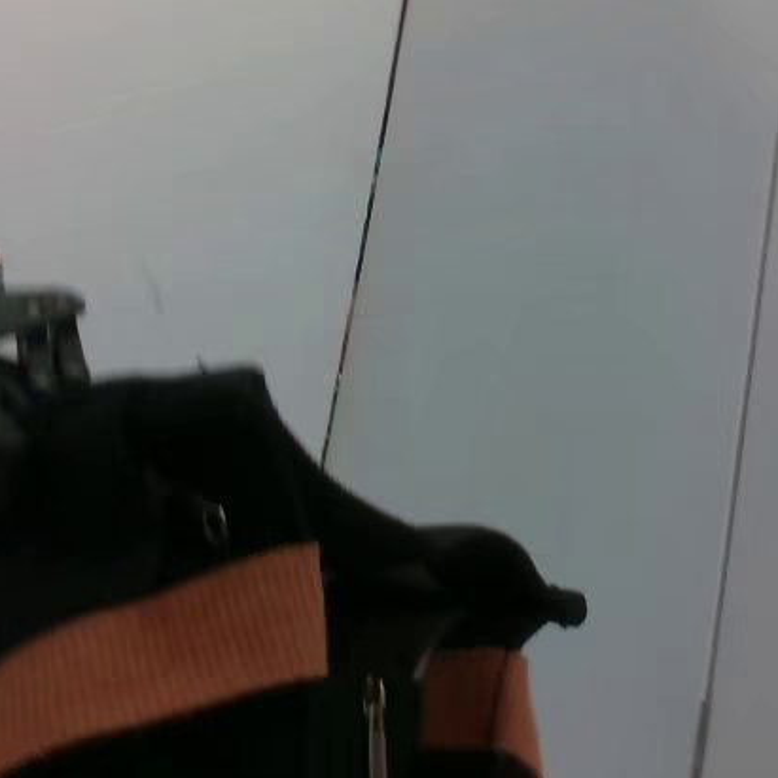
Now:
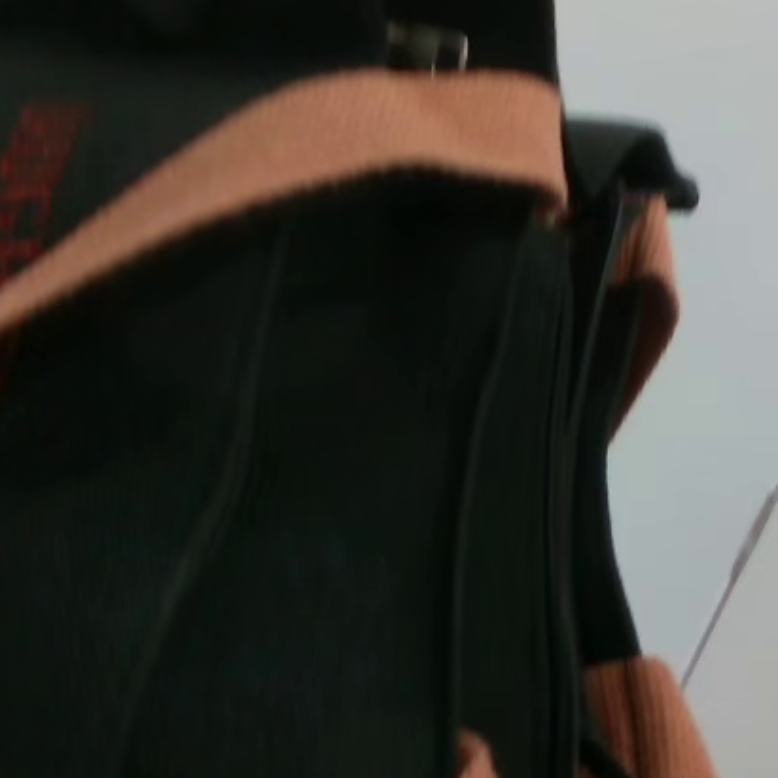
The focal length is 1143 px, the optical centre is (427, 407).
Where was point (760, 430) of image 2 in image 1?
[676, 641]
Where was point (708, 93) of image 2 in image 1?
[549, 335]
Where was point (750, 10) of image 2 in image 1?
[563, 254]
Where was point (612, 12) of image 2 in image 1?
[452, 280]
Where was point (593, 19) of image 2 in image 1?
[438, 290]
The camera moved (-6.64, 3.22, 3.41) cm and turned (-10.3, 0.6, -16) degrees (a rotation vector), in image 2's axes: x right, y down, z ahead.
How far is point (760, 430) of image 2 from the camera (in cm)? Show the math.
Match in image 1: (676, 641)
Lens distortion: small
With the camera's turn undone = (676, 641) rotated by (10.3, -0.6, 16) degrees = (614, 491)
Shift in x = 614 - 760 = -146 px
Pixels from centre = 614 - 427 = 187 px
Depth = (focal length * move right - pixels from centre * move ahead) / shift = (1143 * (-6.64) - 187 * 3.41) / (-146) = (-7589.52 - 637.67) / (-146) = -8227.19 / (-146) = 56.4 cm
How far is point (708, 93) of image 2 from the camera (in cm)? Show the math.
Match in image 1: (549, 335)
Lens distortion: small
With the camera's turn undone = (549, 335) rotated by (10.3, -0.6, 16) degrees = (584, 163)
Shift in x = 584 - 708 = -124 px
Pixels from centre = 584 - 427 = 157 px
Depth = (focal length * move right - pixels from centre * move ahead) / shift = (1143 * (-6.64) - 157 * 3.41) / (-124) = (-7589.52 - 535.37) / (-124) = -8124.89 / (-124) = 65.5 cm
